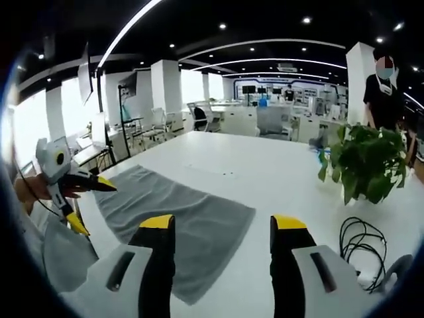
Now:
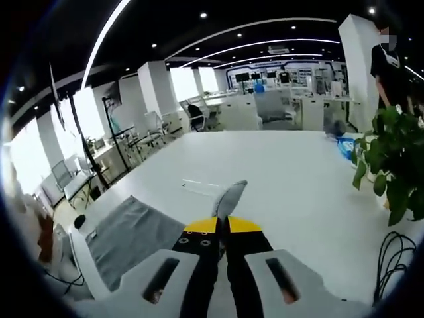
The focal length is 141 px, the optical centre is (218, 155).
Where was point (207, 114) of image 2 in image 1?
[210, 119]
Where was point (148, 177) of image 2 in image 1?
[159, 158]
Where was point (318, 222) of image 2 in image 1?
[289, 197]
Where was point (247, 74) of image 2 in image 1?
[254, 87]
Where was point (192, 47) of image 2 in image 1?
[206, 53]
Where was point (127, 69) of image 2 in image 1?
[141, 62]
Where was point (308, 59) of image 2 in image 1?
[314, 80]
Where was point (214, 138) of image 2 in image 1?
[217, 138]
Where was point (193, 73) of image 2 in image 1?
[203, 78]
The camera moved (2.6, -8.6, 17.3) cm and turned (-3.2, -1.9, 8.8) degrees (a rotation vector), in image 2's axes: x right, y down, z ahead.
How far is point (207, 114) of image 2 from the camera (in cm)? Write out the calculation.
Match in image 1: (210, 119)
Lens distortion: small
With the camera's turn undone = (210, 119) rotated by (3.2, 1.9, -8.8) degrees = (208, 112)
Disparity in y = 112 - 114 = -2 px, too small to triangulate
Depth ≈ 266.8 cm
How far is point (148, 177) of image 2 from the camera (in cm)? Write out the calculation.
Match in image 1: (159, 158)
Lens distortion: too large to triangulate
Depth ≈ 65.6 cm
